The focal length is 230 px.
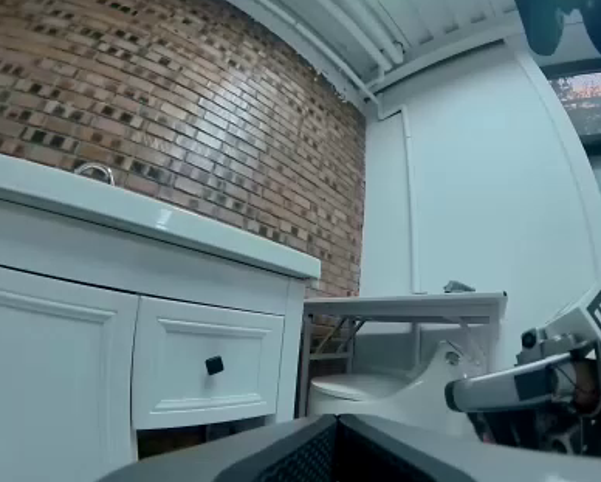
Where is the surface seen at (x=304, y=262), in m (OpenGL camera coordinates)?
(0.008, -0.048, -0.526)

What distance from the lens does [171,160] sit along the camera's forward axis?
0.847 meters

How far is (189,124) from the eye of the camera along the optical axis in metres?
0.917

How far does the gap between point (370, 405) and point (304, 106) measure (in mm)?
1548

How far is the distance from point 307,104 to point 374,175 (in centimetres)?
61.8

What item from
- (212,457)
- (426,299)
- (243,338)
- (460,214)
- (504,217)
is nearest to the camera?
(212,457)

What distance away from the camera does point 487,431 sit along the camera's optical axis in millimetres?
120

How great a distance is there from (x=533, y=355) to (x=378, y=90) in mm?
2139

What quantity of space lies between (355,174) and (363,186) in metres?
0.101

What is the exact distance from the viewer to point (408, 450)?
0.174 ft

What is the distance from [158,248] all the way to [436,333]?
1.106 m

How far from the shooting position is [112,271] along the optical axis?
322 mm

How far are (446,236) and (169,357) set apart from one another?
1232 mm

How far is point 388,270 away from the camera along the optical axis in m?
1.251

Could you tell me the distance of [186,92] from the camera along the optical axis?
0.928m

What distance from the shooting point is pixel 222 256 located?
0.438m

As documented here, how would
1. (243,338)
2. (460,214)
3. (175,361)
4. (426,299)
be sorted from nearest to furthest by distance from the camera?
(175,361), (243,338), (426,299), (460,214)

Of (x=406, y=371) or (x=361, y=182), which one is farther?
(x=361, y=182)

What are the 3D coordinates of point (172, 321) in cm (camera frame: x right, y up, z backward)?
(-22.0, -12.7, -35.9)

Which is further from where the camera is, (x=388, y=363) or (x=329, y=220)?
(x=329, y=220)

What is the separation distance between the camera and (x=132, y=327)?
0.318m

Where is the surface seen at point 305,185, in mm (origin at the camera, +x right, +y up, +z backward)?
(26, 293, -1242)

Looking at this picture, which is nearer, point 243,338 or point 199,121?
point 243,338
